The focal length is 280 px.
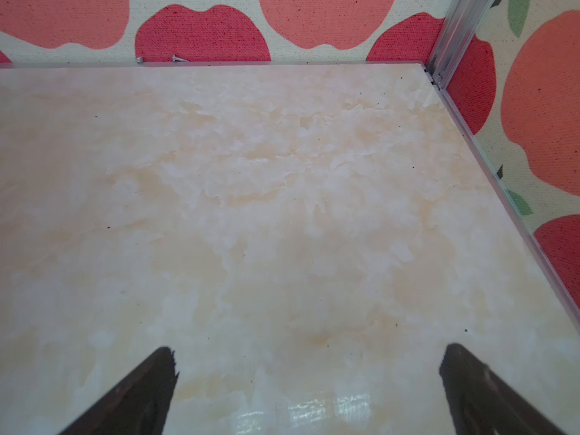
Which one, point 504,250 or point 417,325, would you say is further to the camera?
point 504,250

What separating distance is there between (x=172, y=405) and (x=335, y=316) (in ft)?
0.407

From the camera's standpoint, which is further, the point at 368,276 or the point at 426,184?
the point at 426,184

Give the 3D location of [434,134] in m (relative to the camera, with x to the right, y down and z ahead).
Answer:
(0.183, -0.098, 0.339)

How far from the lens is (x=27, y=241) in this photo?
0.789 feet

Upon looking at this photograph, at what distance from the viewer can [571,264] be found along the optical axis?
11.85 inches

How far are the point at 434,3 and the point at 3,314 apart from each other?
0.538m

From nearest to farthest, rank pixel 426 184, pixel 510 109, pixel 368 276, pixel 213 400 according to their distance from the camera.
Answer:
pixel 213 400 → pixel 368 276 → pixel 426 184 → pixel 510 109

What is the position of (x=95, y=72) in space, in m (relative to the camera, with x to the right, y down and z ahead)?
(-0.244, -0.170, 0.356)

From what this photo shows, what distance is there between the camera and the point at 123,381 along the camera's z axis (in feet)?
0.268

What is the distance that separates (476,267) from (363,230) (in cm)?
10.7

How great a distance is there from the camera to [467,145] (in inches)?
13.11

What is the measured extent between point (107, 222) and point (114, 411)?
216 mm

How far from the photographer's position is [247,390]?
19.6cm

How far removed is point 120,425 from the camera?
0.254 ft

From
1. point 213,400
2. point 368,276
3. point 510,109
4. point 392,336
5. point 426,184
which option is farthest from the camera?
point 510,109

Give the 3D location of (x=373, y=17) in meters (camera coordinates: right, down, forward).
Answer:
(0.114, -0.255, 0.364)

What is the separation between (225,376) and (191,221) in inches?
4.88

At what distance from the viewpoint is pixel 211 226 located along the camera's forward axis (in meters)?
0.256

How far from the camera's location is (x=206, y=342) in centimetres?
20.9

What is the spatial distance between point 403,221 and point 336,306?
0.108 m

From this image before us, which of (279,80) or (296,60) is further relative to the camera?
(296,60)

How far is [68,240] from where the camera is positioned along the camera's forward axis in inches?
9.54
